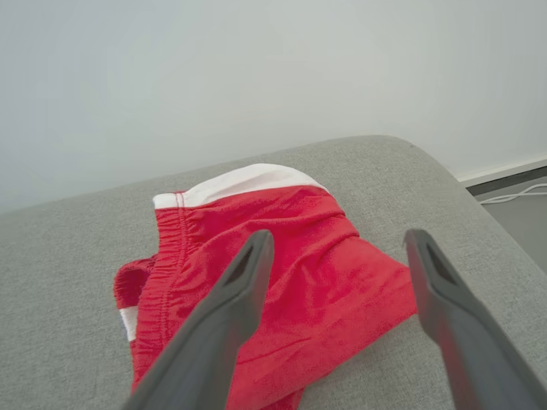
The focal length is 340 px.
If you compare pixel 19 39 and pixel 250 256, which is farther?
pixel 19 39

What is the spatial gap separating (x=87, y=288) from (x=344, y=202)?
0.632 ft

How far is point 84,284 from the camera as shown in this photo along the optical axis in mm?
243

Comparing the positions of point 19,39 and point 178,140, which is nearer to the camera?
point 19,39

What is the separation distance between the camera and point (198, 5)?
414 mm

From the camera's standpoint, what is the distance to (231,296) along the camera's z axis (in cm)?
8.0

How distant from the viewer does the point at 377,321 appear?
0.182 meters

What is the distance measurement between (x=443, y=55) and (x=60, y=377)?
0.579 m

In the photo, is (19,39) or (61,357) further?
(19,39)

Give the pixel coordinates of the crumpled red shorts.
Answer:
(299,296)

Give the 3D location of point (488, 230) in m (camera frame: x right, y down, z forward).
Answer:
(0.172, 0.020, 0.250)

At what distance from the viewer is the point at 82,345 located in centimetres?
21.1

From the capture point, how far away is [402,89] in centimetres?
51.9

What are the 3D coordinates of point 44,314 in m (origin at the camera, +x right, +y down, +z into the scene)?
(-0.142, 0.068, 0.229)

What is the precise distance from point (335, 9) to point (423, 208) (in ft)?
1.018

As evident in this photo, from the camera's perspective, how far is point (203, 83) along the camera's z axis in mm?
472

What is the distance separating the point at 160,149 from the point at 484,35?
0.521m

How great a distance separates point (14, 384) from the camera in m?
0.198
